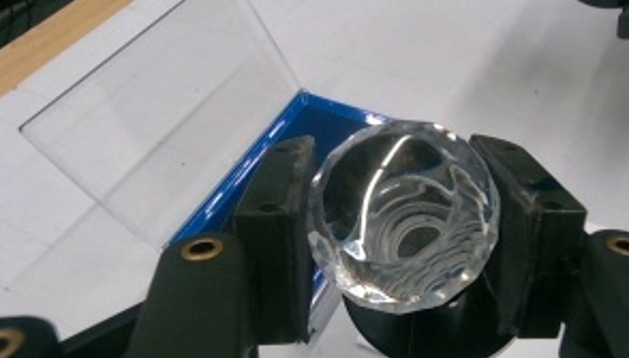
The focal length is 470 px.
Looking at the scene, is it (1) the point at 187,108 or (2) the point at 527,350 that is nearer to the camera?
(2) the point at 527,350

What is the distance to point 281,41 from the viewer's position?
379 millimetres

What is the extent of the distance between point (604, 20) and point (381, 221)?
34.0cm

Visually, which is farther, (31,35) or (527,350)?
(31,35)

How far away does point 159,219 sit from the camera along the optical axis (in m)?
0.279

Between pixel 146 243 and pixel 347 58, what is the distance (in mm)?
191

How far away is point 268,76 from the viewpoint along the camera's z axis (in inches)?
11.93

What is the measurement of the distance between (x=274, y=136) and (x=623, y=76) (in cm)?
23.5

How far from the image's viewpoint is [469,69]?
32.3 cm

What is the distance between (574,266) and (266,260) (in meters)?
0.055

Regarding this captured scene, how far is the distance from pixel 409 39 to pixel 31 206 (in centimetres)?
28.0

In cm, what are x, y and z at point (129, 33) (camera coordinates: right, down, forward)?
(-15.5, -12.2, 42.1)

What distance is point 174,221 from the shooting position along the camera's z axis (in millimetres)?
278

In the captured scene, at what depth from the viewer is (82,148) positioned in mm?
224

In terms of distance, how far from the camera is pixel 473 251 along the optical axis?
8.8cm

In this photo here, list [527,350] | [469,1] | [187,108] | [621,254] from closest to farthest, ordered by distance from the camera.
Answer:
[621,254]
[527,350]
[187,108]
[469,1]

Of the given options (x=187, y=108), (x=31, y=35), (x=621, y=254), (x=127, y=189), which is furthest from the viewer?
(x=31, y=35)

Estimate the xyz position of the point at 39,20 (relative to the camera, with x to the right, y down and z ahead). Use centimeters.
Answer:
(-94.8, -54.7, 176.5)

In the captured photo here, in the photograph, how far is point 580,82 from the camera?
296 mm

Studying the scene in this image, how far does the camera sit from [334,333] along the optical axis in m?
0.218

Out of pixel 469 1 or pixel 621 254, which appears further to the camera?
pixel 469 1

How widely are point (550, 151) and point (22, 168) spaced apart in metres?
0.340

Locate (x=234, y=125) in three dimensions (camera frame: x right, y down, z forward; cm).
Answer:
(-4.9, -3.3, 29.9)
